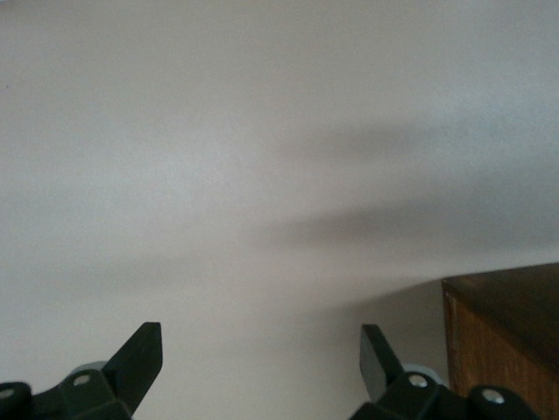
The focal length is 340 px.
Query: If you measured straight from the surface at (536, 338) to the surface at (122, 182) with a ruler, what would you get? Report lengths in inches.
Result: Around 16.0 inches, point to point.
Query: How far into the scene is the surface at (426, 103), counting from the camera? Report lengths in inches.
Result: Looks like 13.8 inches.
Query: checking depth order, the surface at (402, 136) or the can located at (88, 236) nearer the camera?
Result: I don't see the can anywhere in the frame.
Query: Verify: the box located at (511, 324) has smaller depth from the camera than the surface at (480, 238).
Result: yes
